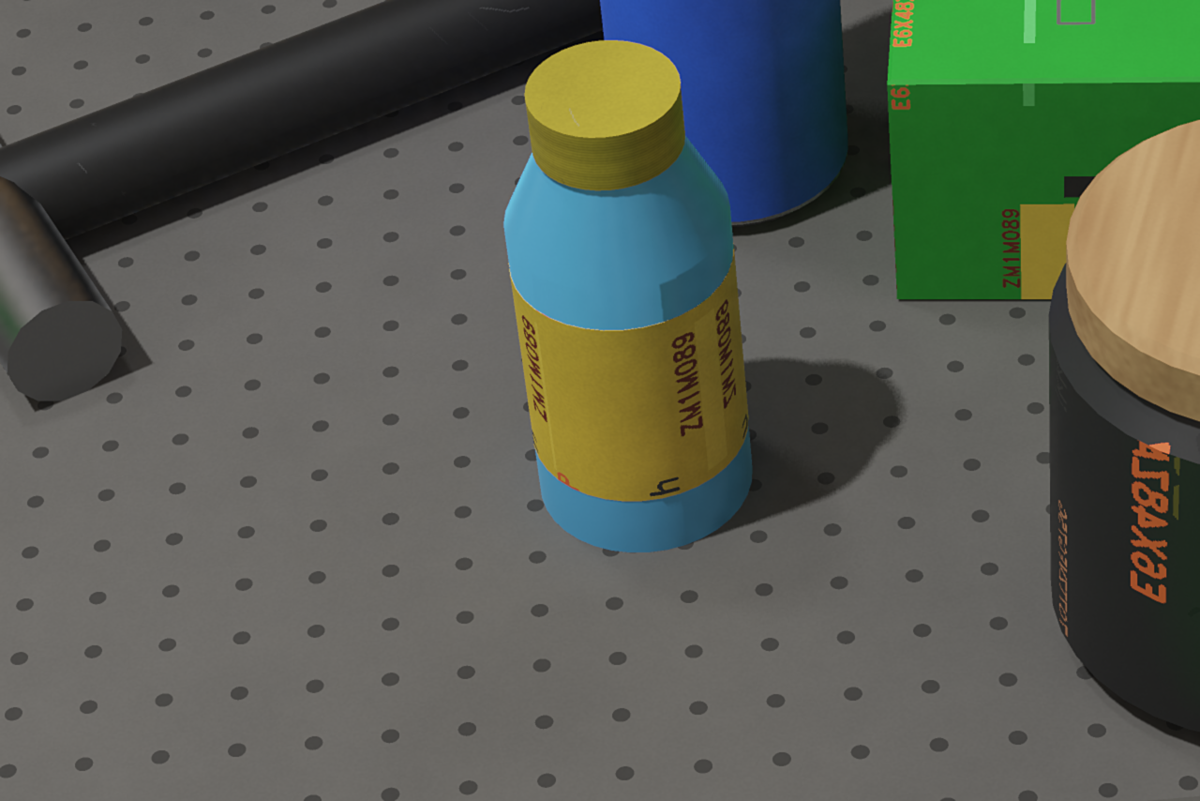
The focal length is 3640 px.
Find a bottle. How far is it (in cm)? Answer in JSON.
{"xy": [626, 306], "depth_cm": 70.5}
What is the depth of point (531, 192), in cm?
70.6
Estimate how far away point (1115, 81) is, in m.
0.753
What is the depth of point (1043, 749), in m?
0.702
